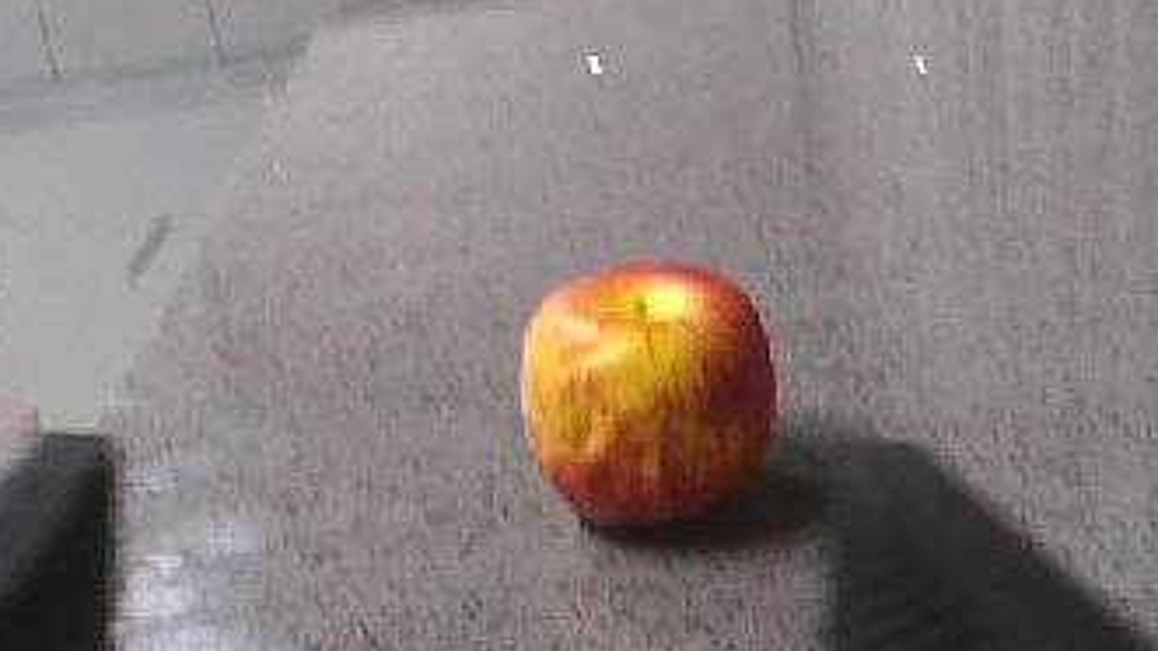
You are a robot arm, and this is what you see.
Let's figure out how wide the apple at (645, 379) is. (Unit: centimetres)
About 7 centimetres.
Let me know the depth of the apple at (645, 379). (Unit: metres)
Roughly 0.45 metres from the viewpoint.
